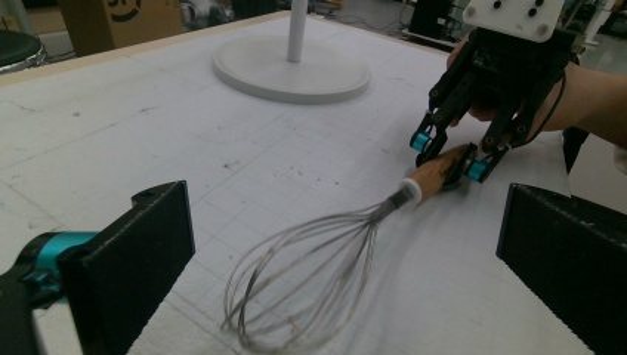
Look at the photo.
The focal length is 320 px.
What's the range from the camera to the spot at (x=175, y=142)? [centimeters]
27.6 centimeters
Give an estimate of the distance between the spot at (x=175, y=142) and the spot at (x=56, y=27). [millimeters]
2618 millimeters
